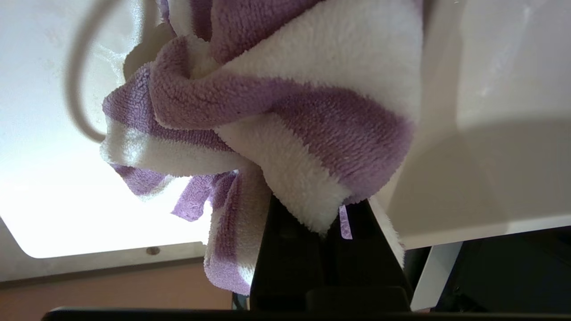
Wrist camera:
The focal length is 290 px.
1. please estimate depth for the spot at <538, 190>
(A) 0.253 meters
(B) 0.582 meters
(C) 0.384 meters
(A)
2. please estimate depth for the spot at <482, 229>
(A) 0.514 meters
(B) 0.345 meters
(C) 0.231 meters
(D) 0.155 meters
(C)
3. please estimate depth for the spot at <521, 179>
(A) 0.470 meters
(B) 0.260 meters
(B)
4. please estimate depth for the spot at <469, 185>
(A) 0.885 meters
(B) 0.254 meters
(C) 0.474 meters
(B)
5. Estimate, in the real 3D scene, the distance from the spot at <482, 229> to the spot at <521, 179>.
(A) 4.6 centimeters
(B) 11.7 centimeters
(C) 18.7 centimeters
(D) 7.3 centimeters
(D)
